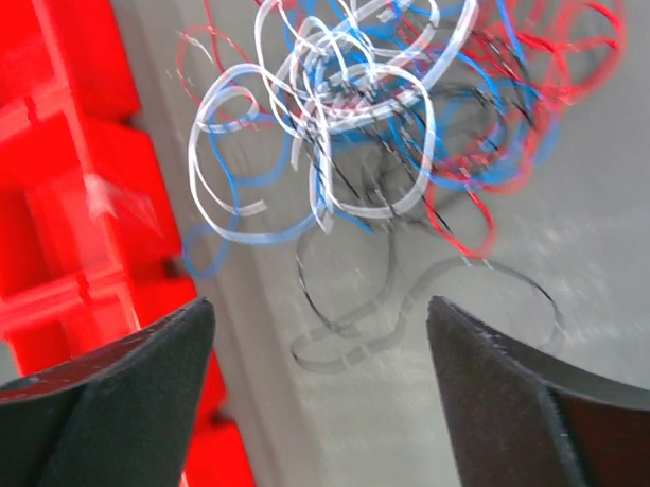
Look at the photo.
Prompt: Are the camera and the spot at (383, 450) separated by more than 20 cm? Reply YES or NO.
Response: YES

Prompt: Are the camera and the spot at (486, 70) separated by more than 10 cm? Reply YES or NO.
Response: YES

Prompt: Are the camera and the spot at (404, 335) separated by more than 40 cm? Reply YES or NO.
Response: NO

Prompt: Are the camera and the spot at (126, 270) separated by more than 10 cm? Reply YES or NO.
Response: YES

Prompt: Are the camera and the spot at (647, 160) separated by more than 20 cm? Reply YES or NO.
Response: YES

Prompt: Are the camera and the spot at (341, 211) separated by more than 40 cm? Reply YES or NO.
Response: NO

